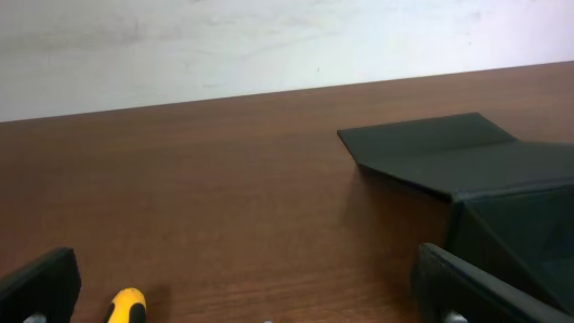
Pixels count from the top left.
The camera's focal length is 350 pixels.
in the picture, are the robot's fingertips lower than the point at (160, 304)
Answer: no
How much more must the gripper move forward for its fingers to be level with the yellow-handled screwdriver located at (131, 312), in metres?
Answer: 0.093 metres
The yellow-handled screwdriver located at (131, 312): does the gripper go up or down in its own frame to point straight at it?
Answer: down
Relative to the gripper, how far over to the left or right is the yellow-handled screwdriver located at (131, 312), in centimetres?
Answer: 7.9 centimetres left
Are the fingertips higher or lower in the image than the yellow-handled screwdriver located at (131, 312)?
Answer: higher
